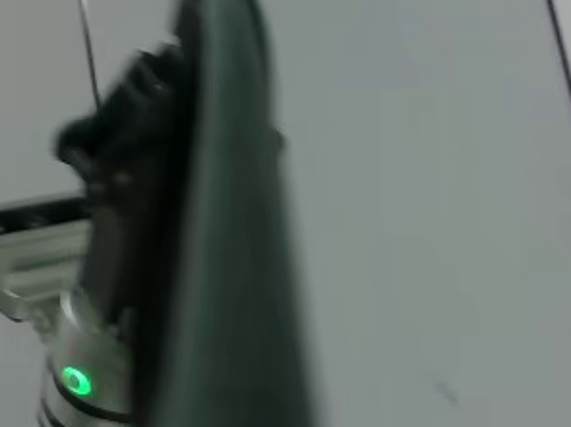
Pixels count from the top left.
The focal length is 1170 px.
What's the distance to pixel (469,292) from the camera position? (Unit: centimeters) Digits only. 89.8
What's the range from the camera to pixel (101,58)? (Unit: centimeters) Digits only. 90.3
How far do you reckon pixel (455,109) is from pixel (469,292)? (Unit: centimeters) Digits only. 15.1
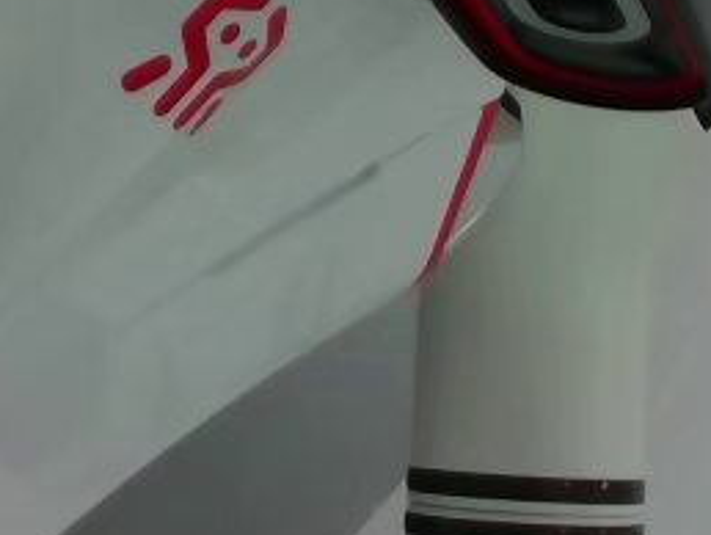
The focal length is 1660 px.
What's the distance to pixel (92,481) from the camera position? (Unit: centimeters) Digits only. 39.0
What's the range from the camera to pixel (1,324)? (Unit: centimeters) Digits only. 30.8
How far do you reckon pixel (494,153) is from pixel (312,481)? (Unit: centimeters) Digits only. 243.6
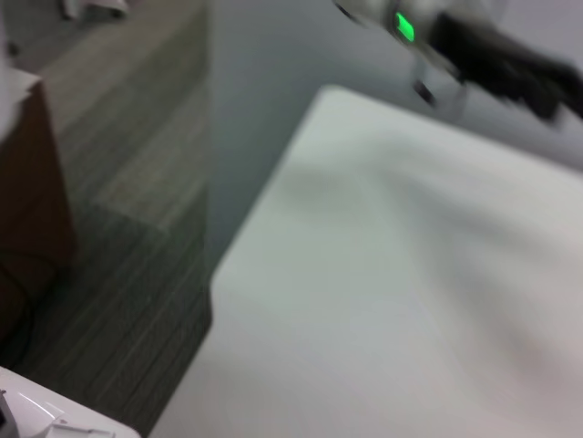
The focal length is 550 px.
What's the distance to pixel (27,290) from the camera position? (Unit: centimeters) Digits only. 136.6
What's the range from the camera to pixel (84,64)? (Unit: centimeters) Digits only. 204.5
How far do you reckon pixel (27,290) is from pixel (86,270)? (Unit: centimeters) Digits only. 16.4
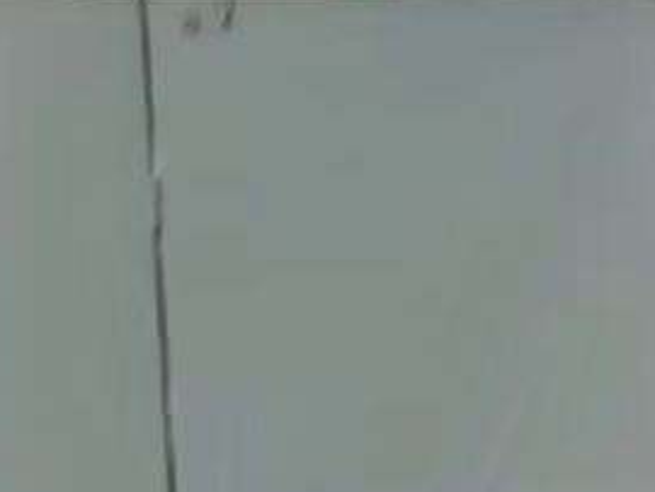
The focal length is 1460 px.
What's the distance to pixel (343,83) from the camera position? (Unit: centimeters) Digits only. 104.4
What's the range from the camera to pixel (433,76)? (Unit: centimeters) Digits only. 105.4
How far do you reckon pixel (234,427) is from pixel (343,83)? (Unit: centimeters) Digits only. 26.9
